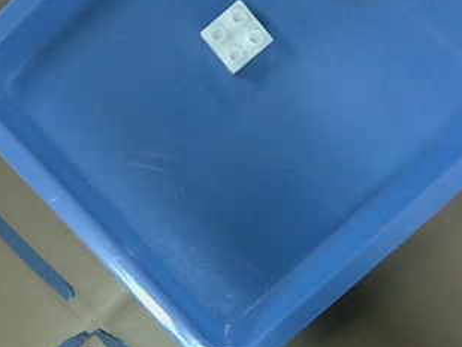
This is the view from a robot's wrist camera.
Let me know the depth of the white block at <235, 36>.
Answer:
About 42.0 centimetres
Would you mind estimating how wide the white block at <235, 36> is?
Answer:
About 3.2 centimetres
